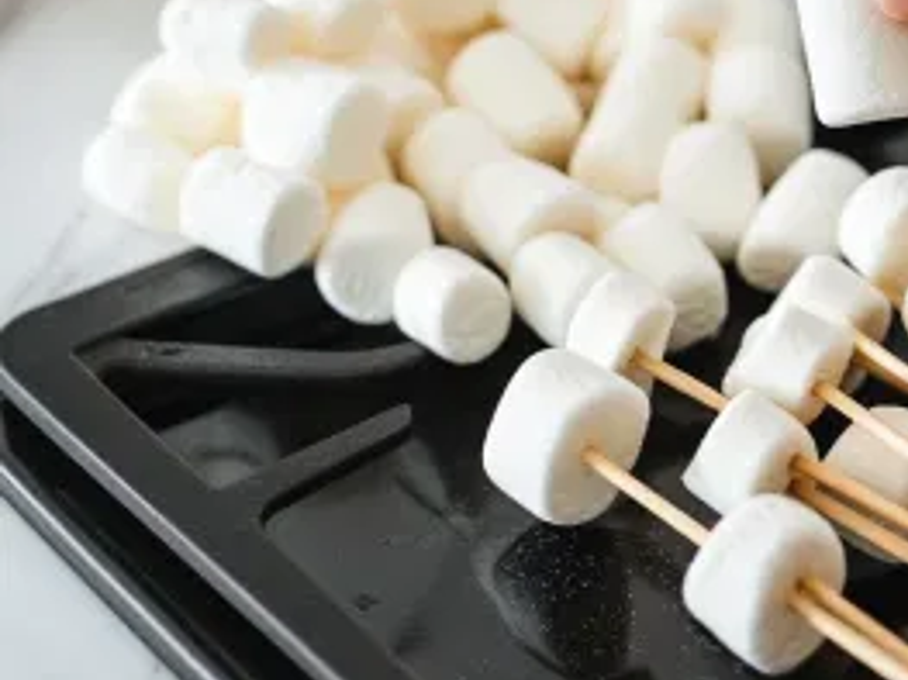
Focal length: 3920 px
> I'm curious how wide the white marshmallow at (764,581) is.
0.027 m
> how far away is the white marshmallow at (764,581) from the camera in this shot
0.628 m
